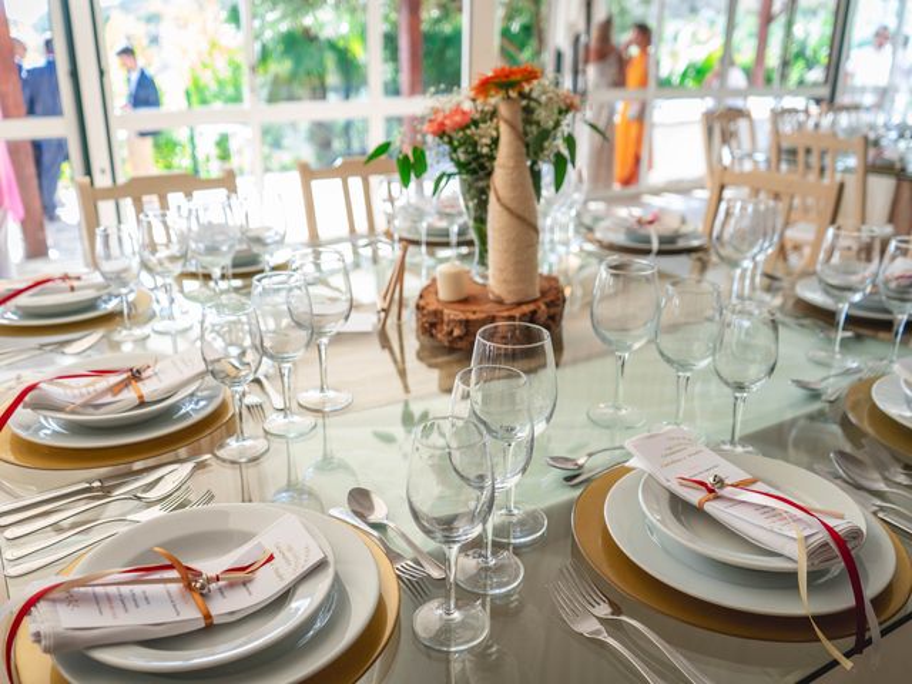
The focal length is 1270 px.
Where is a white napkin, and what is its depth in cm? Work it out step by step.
Pixel: (737, 502)
Edges: (631, 439), (857, 547)
Apparent span = √((857 - 631)² + (547 - 439)²) = 250 px
Actual span ≈ 23.0 cm
Distance = focal length · actual span / apparent span = 1270 · 23.0 / 250 = 116.8 cm
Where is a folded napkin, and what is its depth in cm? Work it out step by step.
Pixel: (174, 600)
Edges: (32, 637), (325, 555)
Apparent span = √((325 - 32)² + (637 - 555)²) = 304 px
Actual span ≈ 24.3 cm
Distance = focal length · actual span / apparent span = 1270 · 24.3 / 304 = 101.5 cm
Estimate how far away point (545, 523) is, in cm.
121.5
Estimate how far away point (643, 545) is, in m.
1.15
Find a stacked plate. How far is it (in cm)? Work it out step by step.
Pixel: (736, 557)
Edges: (604, 520), (892, 569)
Apparent span = √((892 - 604)² + (569 - 520)²) = 292 px
Actual span ≈ 26.0 cm
Distance = focal length · actual span / apparent span = 1270 · 26.0 / 292 = 113.1 cm
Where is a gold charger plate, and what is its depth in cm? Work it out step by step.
Pixel: (704, 610)
Edges: (576, 542), (887, 619)
Apparent span = √((887 - 576)² + (619 - 542)²) = 320 px
Actual span ≈ 27.8 cm
Distance = focal length · actual span / apparent span = 1270 · 27.8 / 320 = 110.3 cm
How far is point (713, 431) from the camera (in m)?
1.44
